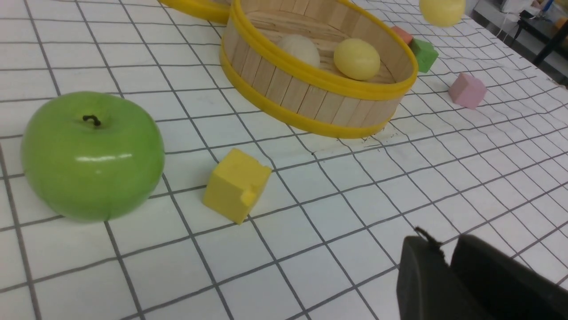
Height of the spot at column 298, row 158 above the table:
0.0 inches
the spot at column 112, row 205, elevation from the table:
1.3 inches
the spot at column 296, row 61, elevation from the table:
2.6 inches
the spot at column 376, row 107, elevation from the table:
1.8 inches
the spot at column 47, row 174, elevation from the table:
1.9 inches
